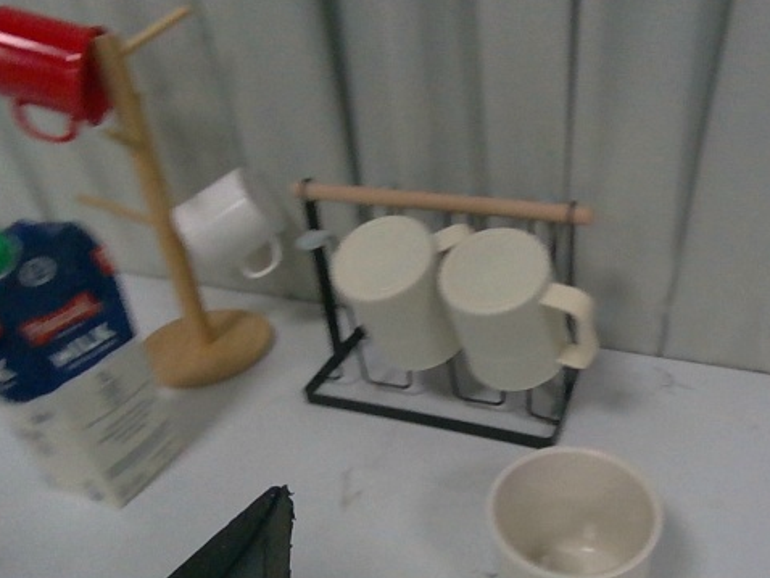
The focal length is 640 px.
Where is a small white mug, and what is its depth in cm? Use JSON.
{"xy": [577, 519], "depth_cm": 41.8}
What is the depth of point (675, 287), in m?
0.537
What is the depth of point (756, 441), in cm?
50.5
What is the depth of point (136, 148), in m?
0.480
